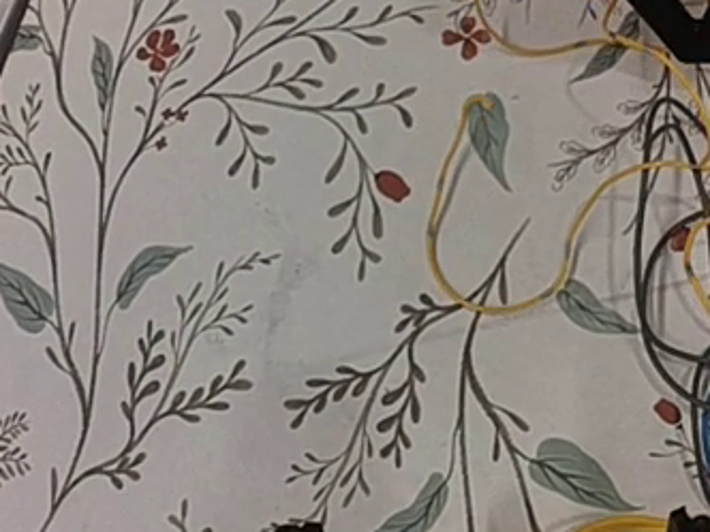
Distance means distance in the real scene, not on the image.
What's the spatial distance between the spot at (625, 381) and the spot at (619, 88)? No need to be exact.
0.09 meters

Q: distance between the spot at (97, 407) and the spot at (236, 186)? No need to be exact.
0.08 meters

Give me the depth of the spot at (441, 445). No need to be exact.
0.19 meters

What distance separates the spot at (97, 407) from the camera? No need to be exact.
0.21 meters

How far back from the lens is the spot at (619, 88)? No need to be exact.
0.21 meters

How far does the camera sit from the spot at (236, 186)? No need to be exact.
0.22 meters

